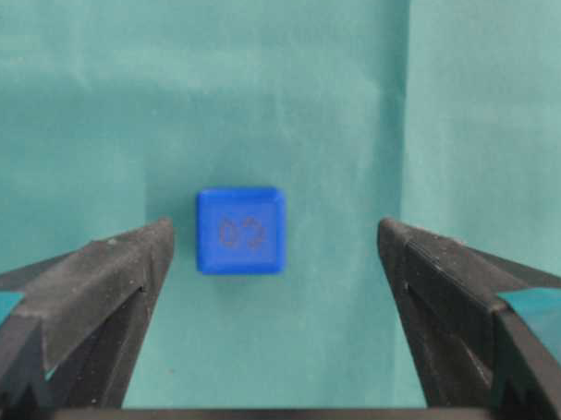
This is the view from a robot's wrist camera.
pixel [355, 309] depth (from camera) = 12.4 in.
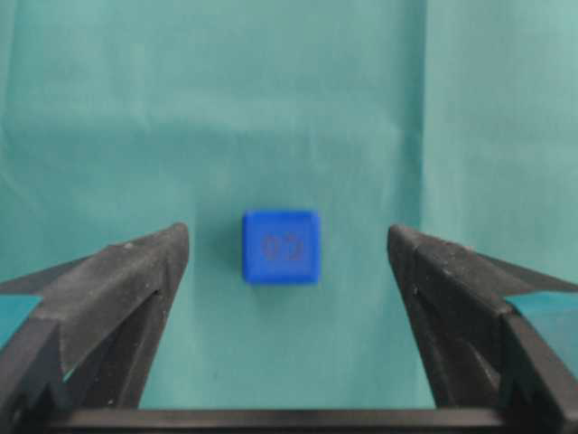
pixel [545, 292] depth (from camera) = 4.1 in.
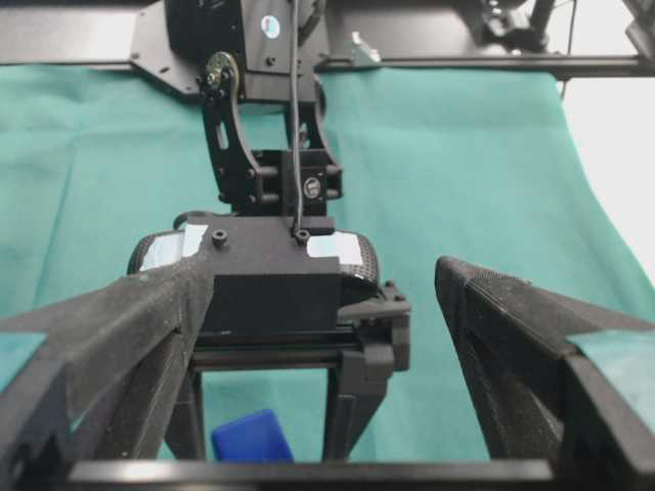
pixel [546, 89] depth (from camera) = 26.3 in.
